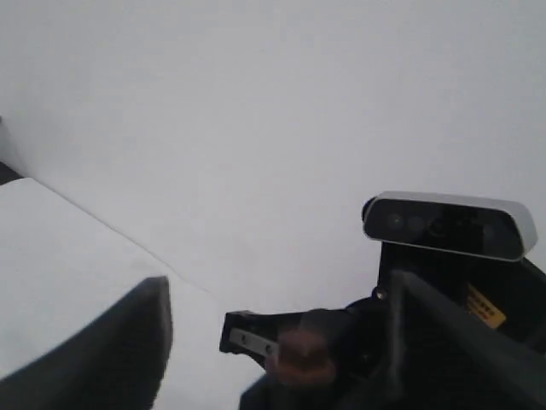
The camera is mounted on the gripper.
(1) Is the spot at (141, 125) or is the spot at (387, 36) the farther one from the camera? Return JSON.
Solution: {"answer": "spot at (141, 125)"}
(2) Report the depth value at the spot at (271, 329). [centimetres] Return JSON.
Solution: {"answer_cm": 19.0}
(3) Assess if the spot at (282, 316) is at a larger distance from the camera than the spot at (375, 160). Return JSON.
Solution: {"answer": false}
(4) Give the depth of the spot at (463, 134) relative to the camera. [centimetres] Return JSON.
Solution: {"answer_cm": 53.8}
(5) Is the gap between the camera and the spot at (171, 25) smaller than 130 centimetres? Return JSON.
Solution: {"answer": true}
